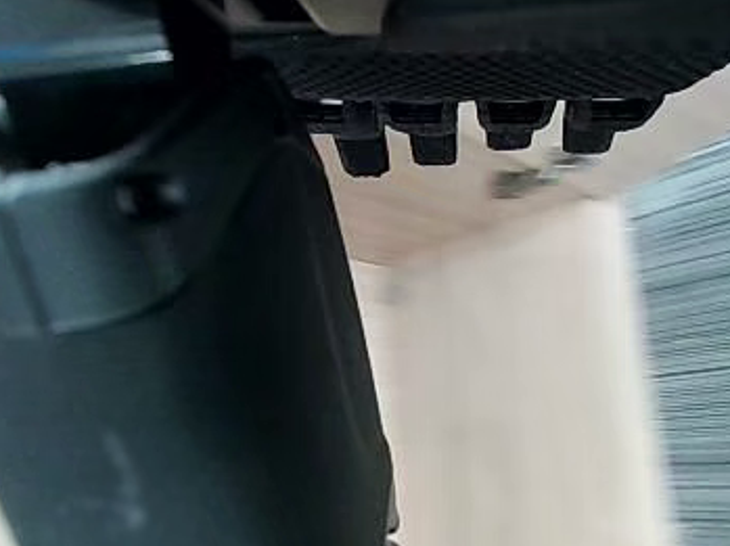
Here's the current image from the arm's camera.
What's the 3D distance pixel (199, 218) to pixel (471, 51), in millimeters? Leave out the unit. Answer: 32
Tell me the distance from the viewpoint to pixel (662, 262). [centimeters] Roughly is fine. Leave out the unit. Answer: 67
